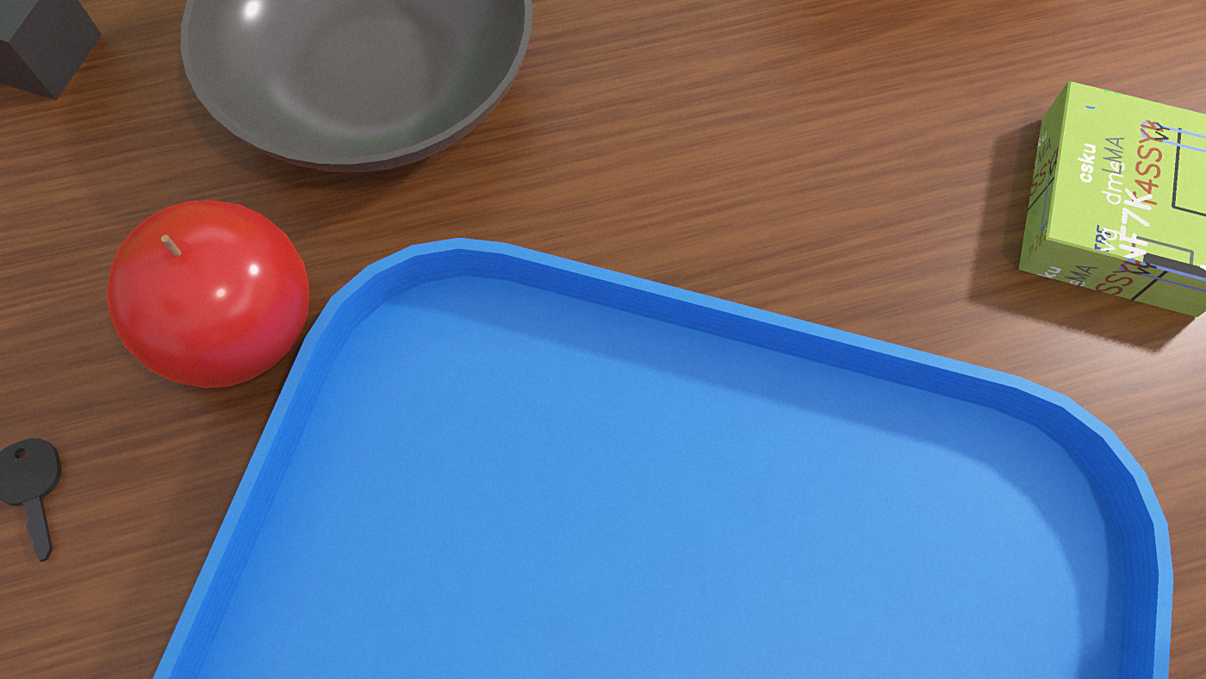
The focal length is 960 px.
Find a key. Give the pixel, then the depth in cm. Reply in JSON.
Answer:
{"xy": [31, 485], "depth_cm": 34.6}

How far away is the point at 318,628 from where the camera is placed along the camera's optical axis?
1.075 ft

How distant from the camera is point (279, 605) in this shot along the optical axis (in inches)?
13.02

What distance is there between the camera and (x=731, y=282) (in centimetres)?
38.5

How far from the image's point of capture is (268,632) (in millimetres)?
327

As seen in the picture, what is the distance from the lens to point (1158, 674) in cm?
30.3

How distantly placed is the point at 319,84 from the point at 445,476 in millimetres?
187

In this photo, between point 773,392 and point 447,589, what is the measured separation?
5.50 inches

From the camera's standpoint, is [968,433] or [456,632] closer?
[456,632]

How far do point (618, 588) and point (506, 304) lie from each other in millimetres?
118

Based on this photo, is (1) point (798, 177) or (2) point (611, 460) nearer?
(2) point (611, 460)

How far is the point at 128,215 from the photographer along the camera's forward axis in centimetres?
39.4

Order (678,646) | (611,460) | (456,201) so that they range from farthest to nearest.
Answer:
(456,201) → (611,460) → (678,646)

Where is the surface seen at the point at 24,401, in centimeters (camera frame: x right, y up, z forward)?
(-21.9, -2.3, 36.2)

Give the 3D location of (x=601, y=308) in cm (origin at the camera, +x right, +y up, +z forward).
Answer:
(-0.1, 1.2, 37.6)

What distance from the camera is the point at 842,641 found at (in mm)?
328

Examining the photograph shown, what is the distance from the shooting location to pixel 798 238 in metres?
0.393

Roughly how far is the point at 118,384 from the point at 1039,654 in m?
0.348
